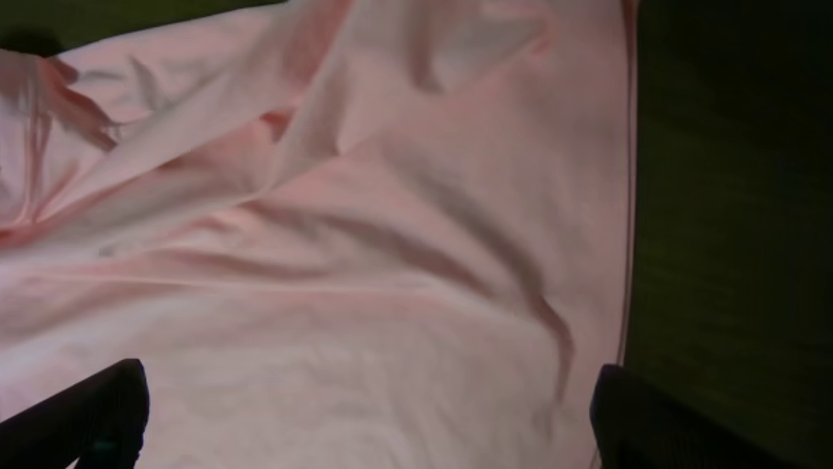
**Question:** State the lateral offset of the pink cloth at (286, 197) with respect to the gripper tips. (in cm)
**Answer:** That's 4.6 centimetres to the left.

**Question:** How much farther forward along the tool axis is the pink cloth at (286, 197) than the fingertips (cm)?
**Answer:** It's 16.1 centimetres.

